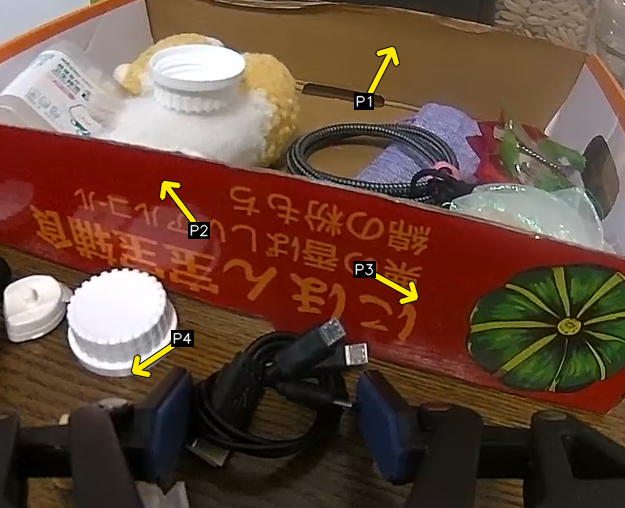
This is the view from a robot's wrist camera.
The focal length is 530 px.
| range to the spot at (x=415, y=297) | 16 cm |
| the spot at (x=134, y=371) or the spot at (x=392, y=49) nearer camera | the spot at (x=134, y=371) |
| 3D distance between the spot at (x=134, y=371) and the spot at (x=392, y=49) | 27 cm |
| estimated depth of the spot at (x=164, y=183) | 16 cm |
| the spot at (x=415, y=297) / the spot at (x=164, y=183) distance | 9 cm |
